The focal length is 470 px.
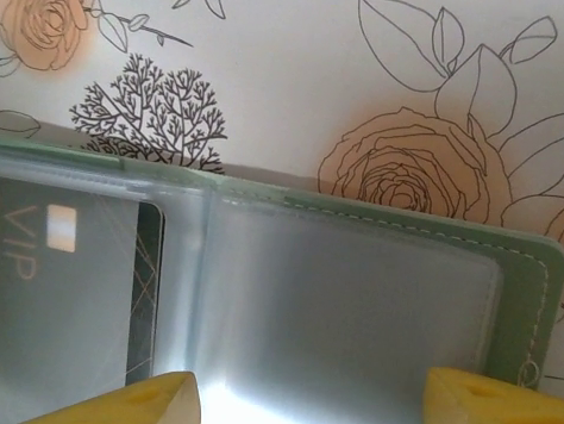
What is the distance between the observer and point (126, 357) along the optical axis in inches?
4.79

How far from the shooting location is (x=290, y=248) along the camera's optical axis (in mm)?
103

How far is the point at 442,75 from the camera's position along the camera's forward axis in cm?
9.4

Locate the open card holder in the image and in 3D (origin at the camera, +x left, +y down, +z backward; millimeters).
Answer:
[279,286], at (1, 17, -105)

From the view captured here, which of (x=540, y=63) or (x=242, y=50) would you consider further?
(x=242, y=50)

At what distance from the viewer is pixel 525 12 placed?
0.087m

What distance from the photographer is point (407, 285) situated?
0.094 meters

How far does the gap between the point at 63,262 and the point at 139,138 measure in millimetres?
39

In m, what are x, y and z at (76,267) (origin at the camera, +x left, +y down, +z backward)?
(0.053, 0.014, -0.123)

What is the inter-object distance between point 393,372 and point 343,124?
0.178 ft

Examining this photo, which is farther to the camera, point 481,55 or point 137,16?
point 137,16

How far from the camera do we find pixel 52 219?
0.406 feet

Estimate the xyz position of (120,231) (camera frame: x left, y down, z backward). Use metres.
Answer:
(0.040, 0.005, -0.118)

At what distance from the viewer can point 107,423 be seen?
0.072 metres

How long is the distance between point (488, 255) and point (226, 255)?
0.187 ft

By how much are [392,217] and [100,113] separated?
8.0 centimetres

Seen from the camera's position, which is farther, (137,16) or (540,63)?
(137,16)

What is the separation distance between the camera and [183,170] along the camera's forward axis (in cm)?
11.5
